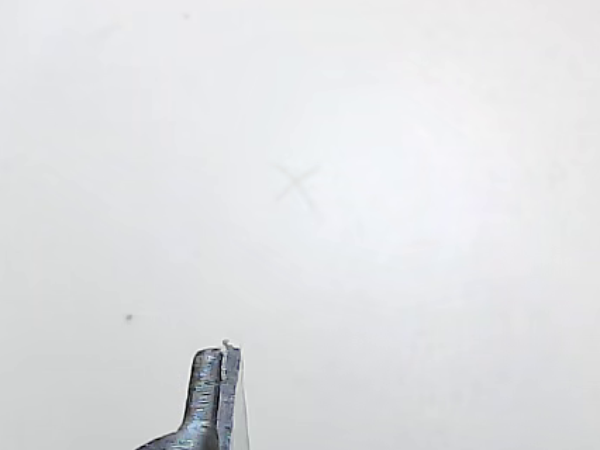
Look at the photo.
The estimated depth of the spot at pixel (596, 416) from the camera is 31.3 cm.
The distance between the lens and the spot at pixel (14, 294) is 31.1 cm.
The scene depth at the spot at pixel (419, 293) is 32.5 cm.
In terms of distance to the camera, between the spot at pixel (273, 20) and the spot at pixel (313, 409) the larger belongs to the spot at pixel (273, 20).
